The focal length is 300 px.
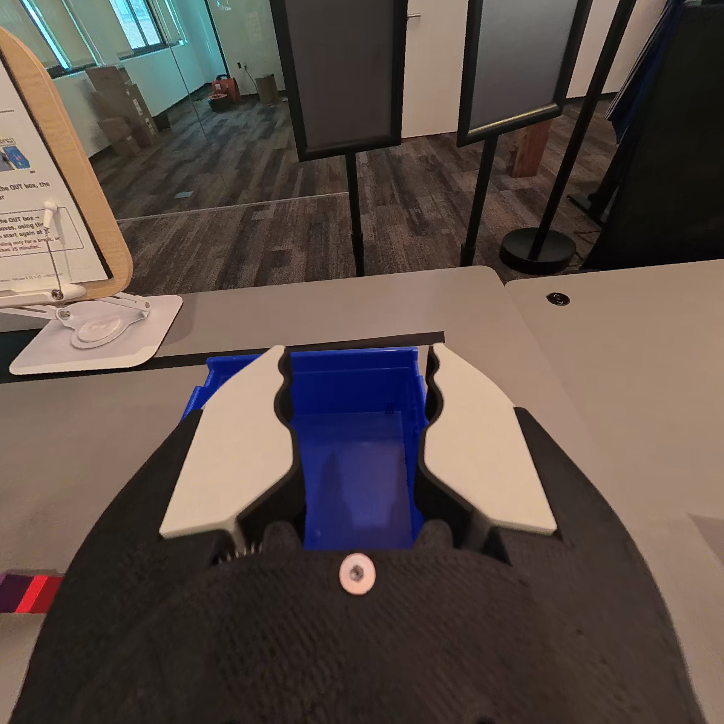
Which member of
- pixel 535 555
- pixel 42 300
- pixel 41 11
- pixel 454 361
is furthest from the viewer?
pixel 41 11

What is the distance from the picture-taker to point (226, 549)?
0.062 m

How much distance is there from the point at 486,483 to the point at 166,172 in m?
4.419

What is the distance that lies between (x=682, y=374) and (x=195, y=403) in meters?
0.592

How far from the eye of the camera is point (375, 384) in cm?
33.3

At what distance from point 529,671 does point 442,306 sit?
1.553 ft

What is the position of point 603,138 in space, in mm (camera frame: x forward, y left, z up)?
(2836, -2259, 2090)

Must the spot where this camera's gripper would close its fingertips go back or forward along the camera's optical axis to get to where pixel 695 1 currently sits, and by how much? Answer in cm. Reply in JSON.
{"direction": "forward", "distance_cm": 34.5}

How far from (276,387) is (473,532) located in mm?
69

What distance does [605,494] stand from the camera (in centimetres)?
29.5

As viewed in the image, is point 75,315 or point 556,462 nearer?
point 556,462

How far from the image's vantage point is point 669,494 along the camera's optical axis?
31.2 centimetres

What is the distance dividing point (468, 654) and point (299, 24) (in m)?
0.807

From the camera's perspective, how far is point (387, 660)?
41 millimetres

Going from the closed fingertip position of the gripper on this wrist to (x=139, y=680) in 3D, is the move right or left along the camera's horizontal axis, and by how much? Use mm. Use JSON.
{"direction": "left", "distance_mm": 28}

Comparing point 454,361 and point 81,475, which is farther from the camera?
point 81,475

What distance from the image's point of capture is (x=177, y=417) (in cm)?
38.7

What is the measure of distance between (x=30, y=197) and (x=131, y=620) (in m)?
0.442

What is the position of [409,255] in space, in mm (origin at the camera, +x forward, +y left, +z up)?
(1856, -291, 648)

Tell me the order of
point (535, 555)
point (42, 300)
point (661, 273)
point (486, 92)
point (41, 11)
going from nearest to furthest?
point (535, 555), point (42, 300), point (486, 92), point (661, 273), point (41, 11)

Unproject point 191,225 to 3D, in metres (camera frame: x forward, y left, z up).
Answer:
(2.391, 1.343, 1.076)

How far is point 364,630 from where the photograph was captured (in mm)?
44

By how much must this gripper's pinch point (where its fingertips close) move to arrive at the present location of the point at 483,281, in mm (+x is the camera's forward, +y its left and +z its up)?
(370, -207, 130)

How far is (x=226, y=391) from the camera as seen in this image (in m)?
0.099

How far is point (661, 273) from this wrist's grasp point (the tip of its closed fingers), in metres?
0.684

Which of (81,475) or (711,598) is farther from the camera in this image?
(81,475)

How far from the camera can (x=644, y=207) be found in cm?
64.2
